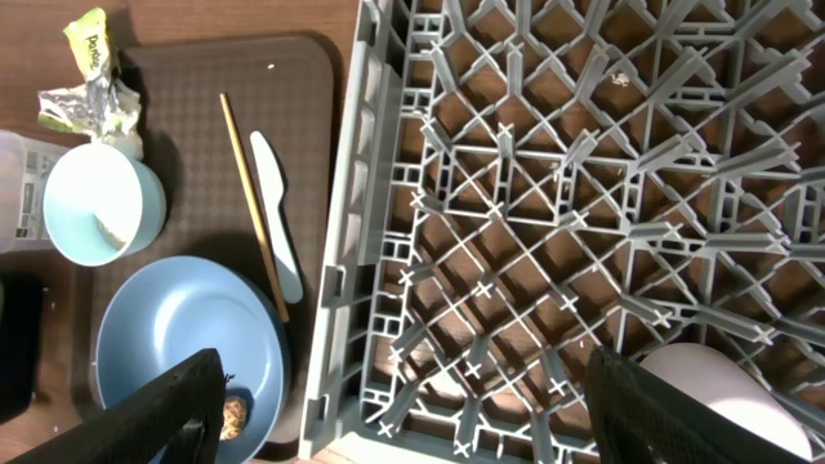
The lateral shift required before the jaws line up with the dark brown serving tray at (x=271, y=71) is 141 millimetres to the left.
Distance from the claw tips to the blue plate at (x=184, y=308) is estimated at 407 millimetres.
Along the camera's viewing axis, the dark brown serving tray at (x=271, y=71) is 421 millimetres out.
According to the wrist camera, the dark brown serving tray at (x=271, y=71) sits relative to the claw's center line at 42 millimetres up.
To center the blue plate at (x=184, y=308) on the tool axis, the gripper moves 232 millimetres to the left and 180 millimetres down.
